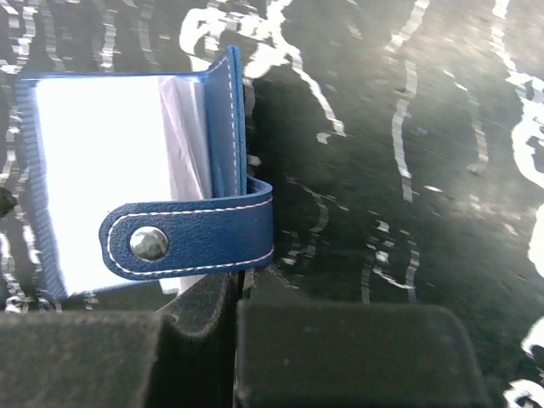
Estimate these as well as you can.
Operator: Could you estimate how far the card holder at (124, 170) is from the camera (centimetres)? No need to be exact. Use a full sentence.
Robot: The card holder at (124, 170) lies at roughly 12 centimeters from the camera.
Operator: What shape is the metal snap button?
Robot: The metal snap button is round.
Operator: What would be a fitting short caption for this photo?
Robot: Blue snap-strap holder on a dark patterned surface
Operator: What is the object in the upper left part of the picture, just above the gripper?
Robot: A blue card holder
